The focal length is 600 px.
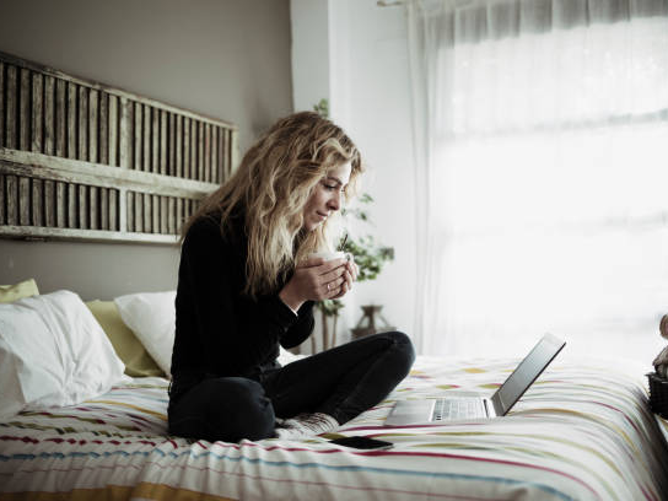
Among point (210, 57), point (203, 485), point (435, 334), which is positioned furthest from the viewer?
point (435, 334)

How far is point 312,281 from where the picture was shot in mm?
1411

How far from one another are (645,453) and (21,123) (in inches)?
83.8

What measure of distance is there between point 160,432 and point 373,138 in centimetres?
316

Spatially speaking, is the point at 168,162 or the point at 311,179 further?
the point at 168,162

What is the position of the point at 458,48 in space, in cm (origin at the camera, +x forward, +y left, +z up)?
(380, -79, 128)

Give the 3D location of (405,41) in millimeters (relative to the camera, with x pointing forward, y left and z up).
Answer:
(4090, -488, 1421)

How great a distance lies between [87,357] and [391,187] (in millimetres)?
2719

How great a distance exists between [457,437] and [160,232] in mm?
2000

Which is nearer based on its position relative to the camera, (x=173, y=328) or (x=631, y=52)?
(x=173, y=328)

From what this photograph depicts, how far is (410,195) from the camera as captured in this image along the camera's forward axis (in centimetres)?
409

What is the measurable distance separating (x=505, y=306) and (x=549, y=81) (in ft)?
4.53

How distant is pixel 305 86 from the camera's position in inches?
153

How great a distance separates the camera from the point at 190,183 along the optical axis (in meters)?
2.88

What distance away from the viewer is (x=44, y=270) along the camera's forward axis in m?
2.25

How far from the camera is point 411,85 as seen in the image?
13.0 feet

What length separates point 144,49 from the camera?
275cm

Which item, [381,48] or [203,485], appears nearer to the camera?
[203,485]

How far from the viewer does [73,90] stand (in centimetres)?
234

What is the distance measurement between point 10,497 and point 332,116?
119 inches

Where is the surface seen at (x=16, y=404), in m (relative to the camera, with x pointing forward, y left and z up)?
(1.48, 0.77, -0.37)

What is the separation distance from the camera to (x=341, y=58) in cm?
403

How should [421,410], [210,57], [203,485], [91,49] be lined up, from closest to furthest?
[203,485]
[421,410]
[91,49]
[210,57]
